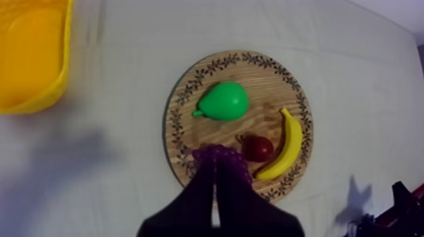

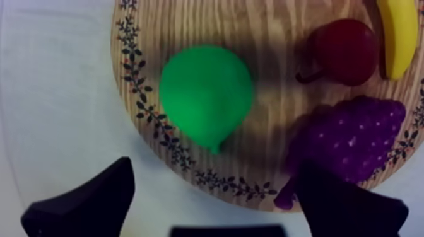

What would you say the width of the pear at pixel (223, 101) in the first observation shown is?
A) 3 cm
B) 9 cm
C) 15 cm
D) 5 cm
B)
